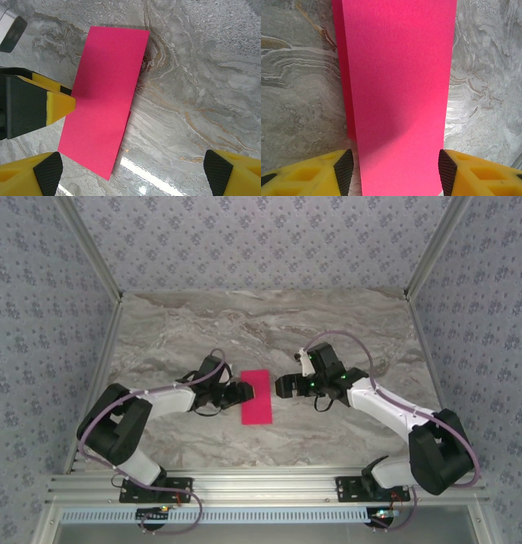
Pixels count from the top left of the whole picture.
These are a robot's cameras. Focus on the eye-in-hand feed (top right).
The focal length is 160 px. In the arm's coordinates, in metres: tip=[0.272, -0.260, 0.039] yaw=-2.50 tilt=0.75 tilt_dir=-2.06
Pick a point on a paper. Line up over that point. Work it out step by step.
Paper: pixel (400, 81)
Spot straight below the gripper: (381, 149)
Error right in the picture ≈ 0.016 m
Error up in the picture ≈ 0.043 m
Picture right, in the arm's axes = (cos(yaw), sin(yaw)) = (cos(-2.50), sin(-2.50)) = (-0.801, -0.598)
Picture up, in the arm's axes = (-sin(yaw), cos(yaw)) = (0.598, -0.801)
Move = error right * picture right + error up * picture up = 0.016 * (-0.801, -0.598) + 0.043 * (0.598, -0.801) = (0.013, -0.044) m
Target = tip + move = (0.272, -0.260) + (0.013, -0.044) = (0.285, -0.304) m
Length of the move = sqrt(0.013^2 + (-0.044)^2) = 0.046 m
Lined up before the move (within 0.02 m)? 0.046 >= 0.02, so no
